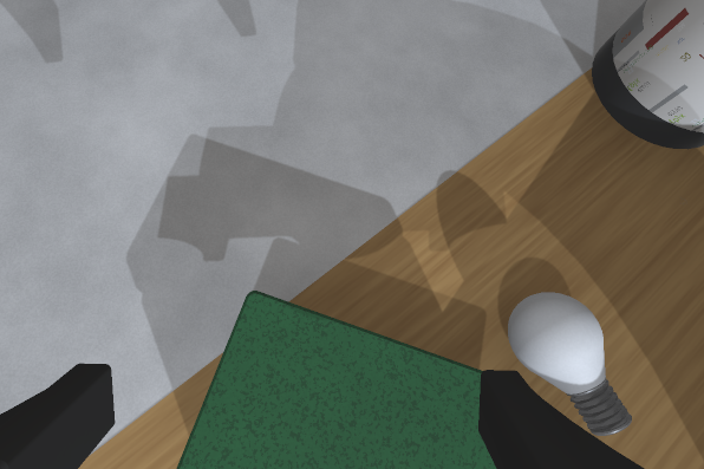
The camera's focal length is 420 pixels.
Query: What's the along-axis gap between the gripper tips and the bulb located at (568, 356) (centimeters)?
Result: 4.6 cm
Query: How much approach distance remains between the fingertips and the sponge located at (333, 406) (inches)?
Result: 1.1 in
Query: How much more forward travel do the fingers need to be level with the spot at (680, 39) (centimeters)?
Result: 8.9 cm
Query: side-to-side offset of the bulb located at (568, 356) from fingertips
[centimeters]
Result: 8.2 cm right
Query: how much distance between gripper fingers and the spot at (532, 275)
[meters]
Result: 0.121 m
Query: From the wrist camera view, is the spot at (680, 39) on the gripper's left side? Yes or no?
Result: No
